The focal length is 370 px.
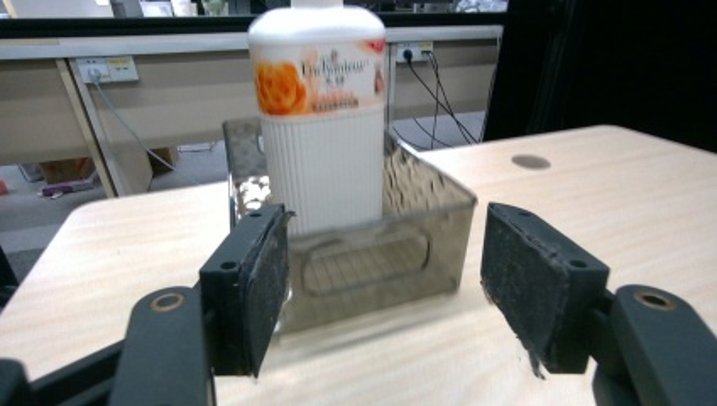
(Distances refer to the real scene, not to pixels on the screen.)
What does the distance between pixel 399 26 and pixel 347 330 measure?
40.99 inches

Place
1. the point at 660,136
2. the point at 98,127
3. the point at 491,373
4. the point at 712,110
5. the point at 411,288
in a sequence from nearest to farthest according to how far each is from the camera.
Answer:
the point at 491,373
the point at 411,288
the point at 712,110
the point at 660,136
the point at 98,127

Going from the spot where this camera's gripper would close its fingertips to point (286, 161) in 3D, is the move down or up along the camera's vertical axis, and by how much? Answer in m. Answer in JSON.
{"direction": "up", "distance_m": 0.039}

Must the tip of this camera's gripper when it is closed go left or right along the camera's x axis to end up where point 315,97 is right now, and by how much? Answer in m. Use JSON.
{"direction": "left", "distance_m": 0.039}

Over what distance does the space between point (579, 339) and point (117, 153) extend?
68.10 inches

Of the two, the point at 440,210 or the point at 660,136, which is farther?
the point at 660,136

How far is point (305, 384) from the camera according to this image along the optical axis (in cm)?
22.6

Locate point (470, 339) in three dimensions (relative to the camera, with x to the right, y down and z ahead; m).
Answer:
(0.078, 0.094, 0.254)

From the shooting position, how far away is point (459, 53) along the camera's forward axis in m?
1.674

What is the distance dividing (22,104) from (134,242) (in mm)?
1393

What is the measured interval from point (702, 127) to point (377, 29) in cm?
124.2

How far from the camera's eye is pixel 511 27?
126.0cm

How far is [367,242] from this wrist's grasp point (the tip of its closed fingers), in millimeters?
127

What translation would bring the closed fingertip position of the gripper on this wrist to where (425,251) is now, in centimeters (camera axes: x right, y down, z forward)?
(3.8, 2.6, 14.6)

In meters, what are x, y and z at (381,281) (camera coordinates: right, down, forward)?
(0.016, 0.054, 0.257)

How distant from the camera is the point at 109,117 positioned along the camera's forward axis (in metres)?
1.377

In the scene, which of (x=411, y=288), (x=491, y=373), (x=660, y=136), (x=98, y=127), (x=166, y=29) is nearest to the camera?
(x=491, y=373)

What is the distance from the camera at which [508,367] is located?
23.3 centimetres

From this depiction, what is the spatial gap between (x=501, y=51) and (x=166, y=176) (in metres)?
1.760

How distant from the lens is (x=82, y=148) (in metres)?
1.400

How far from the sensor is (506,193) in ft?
1.359

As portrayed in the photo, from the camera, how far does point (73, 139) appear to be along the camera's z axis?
1.377 metres

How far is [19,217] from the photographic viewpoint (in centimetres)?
166.7

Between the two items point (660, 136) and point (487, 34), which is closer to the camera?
point (660, 136)

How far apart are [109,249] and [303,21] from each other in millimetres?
278

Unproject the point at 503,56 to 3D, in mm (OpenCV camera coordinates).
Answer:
(531, -539, 1338)

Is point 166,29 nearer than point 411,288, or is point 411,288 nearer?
point 411,288
